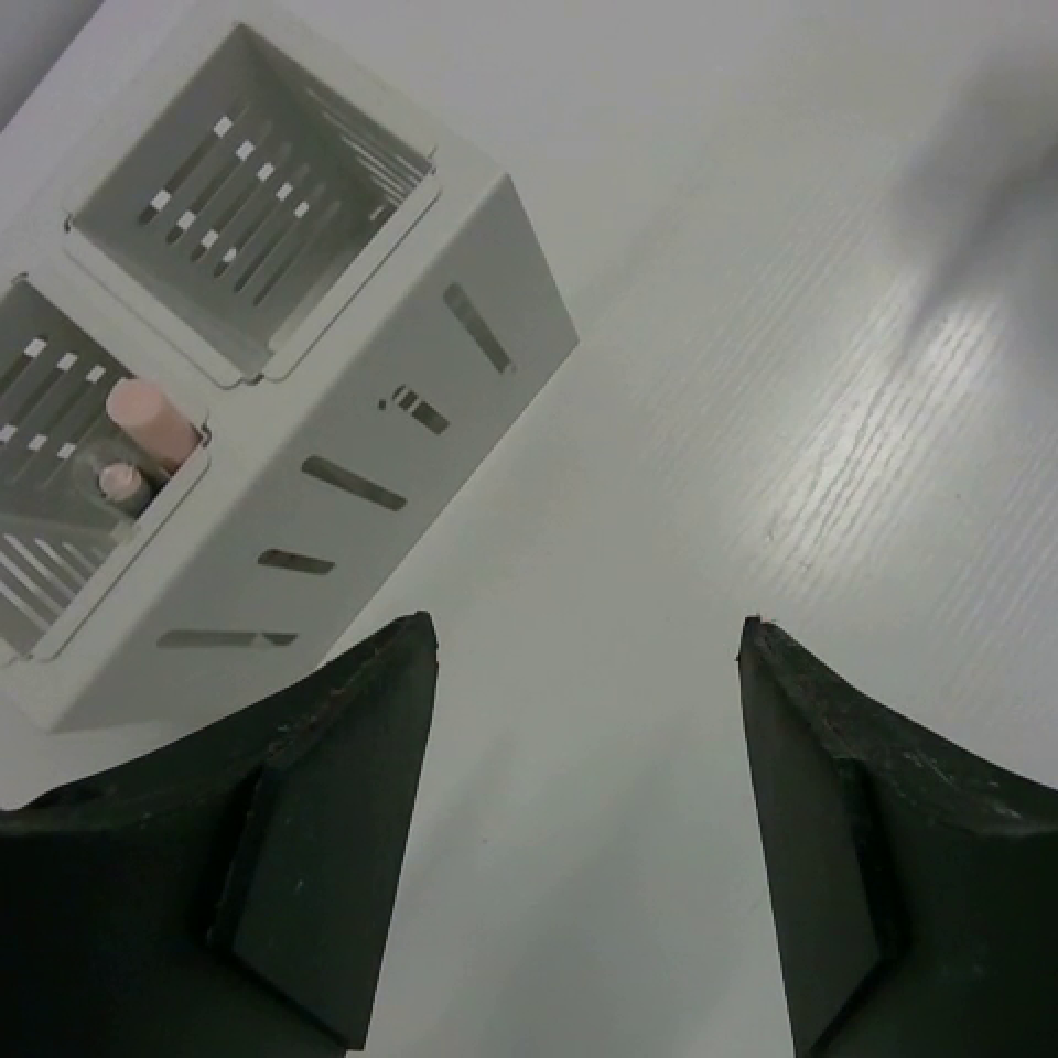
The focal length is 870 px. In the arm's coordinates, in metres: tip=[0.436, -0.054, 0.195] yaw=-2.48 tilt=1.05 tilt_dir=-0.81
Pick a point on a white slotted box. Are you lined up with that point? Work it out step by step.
White slotted box: at (272, 243)
Going straight down, the gripper lands at: (688, 661)
Gap right in the image ≈ -0.137 m
Gap up in the image ≈ 0.145 m
Image right, in the arm's axes = (cos(yaw), sin(yaw)) = (cos(-2.48), sin(-2.48)) = (-0.789, -0.614)
Image up, in the arm's axes = (-sin(yaw), cos(yaw)) = (0.614, -0.789)
Move = gap right · image right + gap up · image up = -0.137 · (-0.789, -0.614) + 0.145 · (0.614, -0.789) = (0.197, -0.030) m
New position = tip + move = (0.436, -0.054) + (0.197, -0.030) = (0.633, -0.084) m
Distance to move = √(0.197² + (-0.030)²) = 0.199 m
Lined up (within 0.02 m)? 0.199 ≥ 0.02, so no
